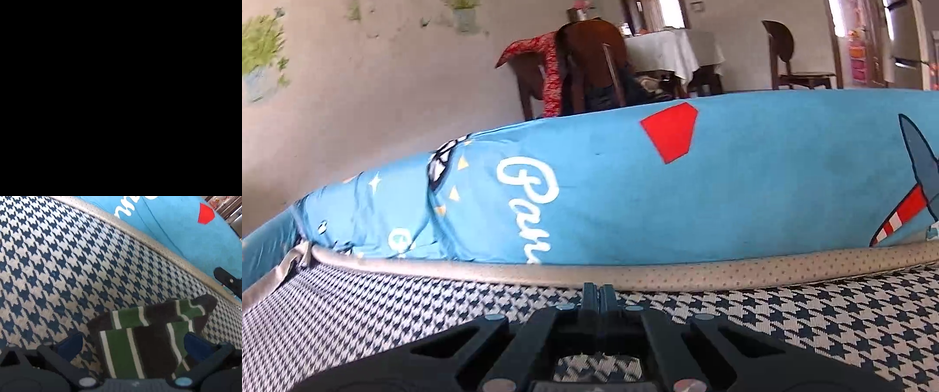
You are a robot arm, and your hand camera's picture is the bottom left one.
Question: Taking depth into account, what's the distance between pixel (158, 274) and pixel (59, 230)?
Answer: They're about 206 millimetres apart.

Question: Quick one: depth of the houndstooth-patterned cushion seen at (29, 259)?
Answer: 194 millimetres.

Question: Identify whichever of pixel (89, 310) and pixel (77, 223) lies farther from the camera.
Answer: The farther one is pixel (77, 223).

